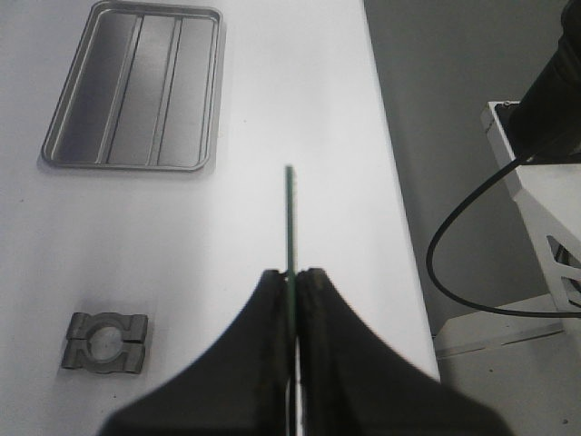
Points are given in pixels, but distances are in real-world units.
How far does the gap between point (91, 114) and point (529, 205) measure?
1.389 ft

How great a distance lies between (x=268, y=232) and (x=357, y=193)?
9.2cm

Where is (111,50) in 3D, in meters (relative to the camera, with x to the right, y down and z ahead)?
(-0.192, -0.157, 0.477)

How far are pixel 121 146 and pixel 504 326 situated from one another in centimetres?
66.1

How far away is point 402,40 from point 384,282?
4.475ft

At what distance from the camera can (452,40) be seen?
1.568 metres

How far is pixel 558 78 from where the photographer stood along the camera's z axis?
38.3 centimetres

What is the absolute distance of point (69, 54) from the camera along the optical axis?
0.472 metres

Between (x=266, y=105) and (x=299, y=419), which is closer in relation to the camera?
(x=299, y=419)

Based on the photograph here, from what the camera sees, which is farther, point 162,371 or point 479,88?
point 479,88

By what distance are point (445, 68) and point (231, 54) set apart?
1179mm

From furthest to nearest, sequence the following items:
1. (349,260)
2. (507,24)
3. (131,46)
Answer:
(507,24)
(131,46)
(349,260)

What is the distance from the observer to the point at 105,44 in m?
0.481

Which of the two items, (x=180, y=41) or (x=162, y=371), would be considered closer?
(x=162, y=371)

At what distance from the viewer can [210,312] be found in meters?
0.339

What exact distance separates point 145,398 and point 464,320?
0.925m

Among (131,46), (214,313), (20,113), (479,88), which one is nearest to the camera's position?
(214,313)

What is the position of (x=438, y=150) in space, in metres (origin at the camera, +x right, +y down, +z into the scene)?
(0.426, -0.138, 1.299)

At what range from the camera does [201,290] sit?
1.142 ft

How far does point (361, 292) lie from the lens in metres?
0.358

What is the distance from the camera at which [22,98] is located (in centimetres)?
43.4

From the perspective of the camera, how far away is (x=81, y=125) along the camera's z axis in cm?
42.0

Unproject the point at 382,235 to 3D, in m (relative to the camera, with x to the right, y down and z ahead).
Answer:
(0.079, 0.033, 0.387)
